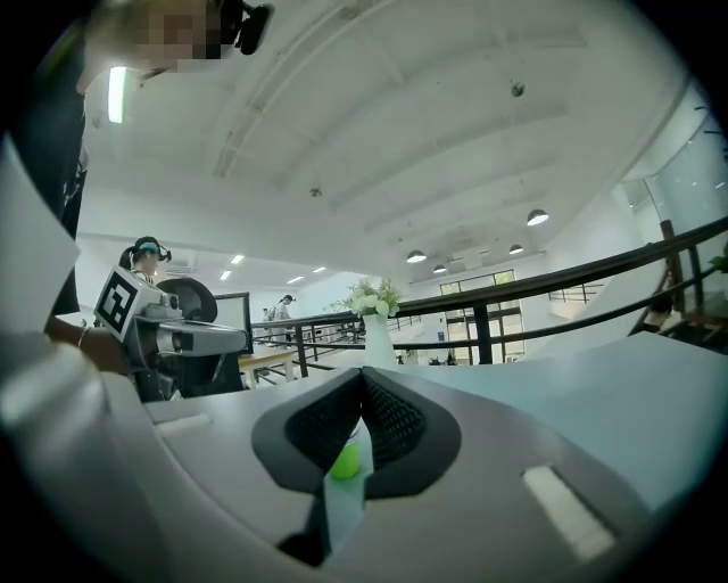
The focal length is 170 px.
[request] How far away does pixel x=270, y=202 sit from the point where this was shot?
[reply] Roughly 2.84 m.
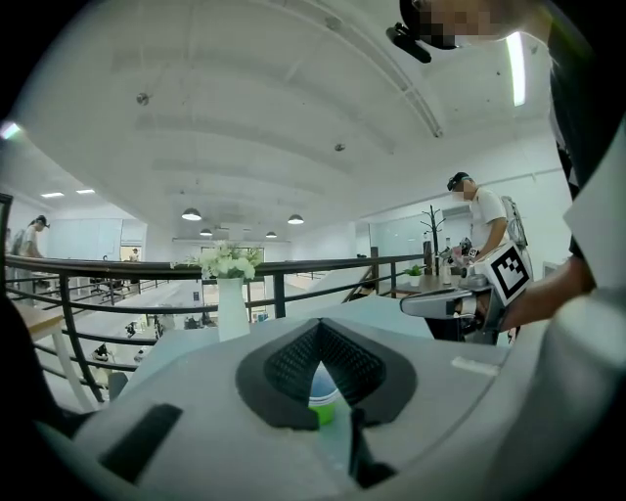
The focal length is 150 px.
[request] How far away does pixel x=353, y=216 sit from the point where this was shot?
[reply] Roughly 4.27 m.
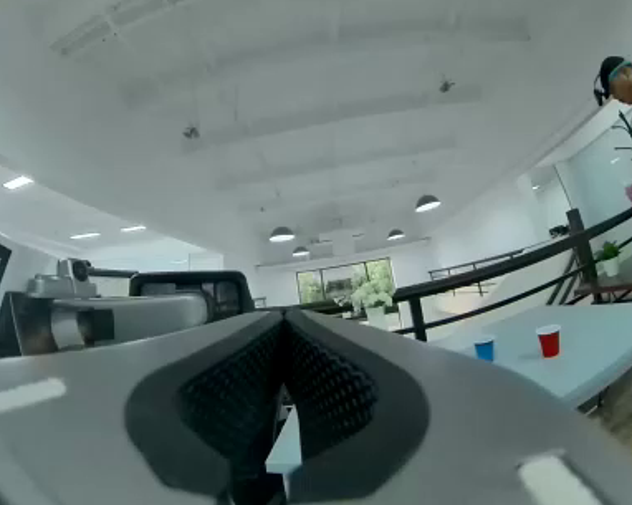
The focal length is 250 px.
[request] How far away does pixel x=449, y=133 sit from the point where this was shot?
[reply] Roughly 4.49 m.
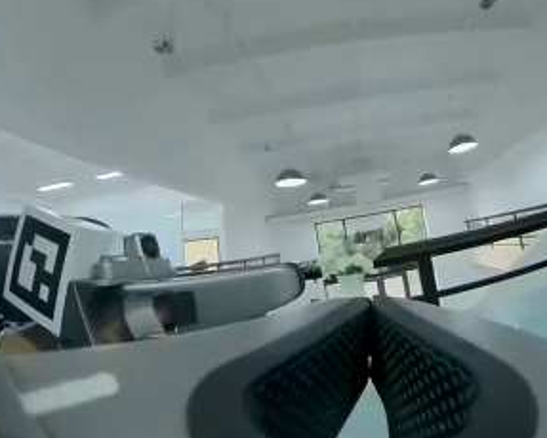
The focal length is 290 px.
[request] How far away does pixel x=204, y=48 sit from the point where this was shot?
[reply] Roughly 3.38 m.
